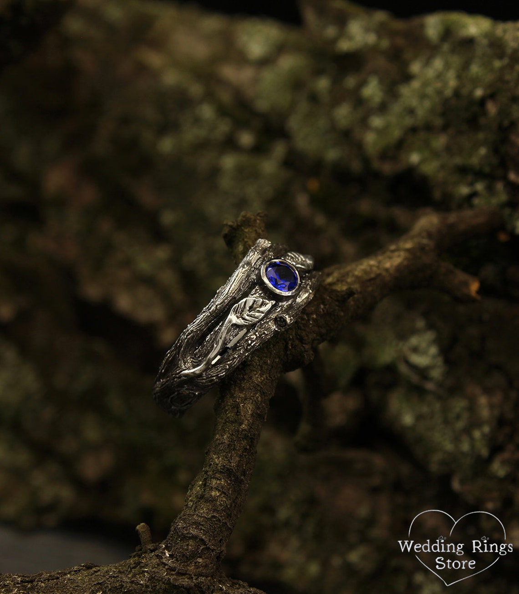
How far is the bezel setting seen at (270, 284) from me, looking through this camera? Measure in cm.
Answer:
8.6 centimeters, roughly.
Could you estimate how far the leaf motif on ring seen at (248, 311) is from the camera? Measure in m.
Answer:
0.085 meters or so.
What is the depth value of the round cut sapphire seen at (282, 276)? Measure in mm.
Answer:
I'd say 87 millimeters.
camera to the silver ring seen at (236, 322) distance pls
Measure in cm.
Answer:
Maybe 8.4 centimeters.
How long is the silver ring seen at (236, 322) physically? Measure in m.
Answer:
It's 0.022 meters long.
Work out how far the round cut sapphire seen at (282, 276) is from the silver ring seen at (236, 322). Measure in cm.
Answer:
They're about 0.8 centimeters apart.
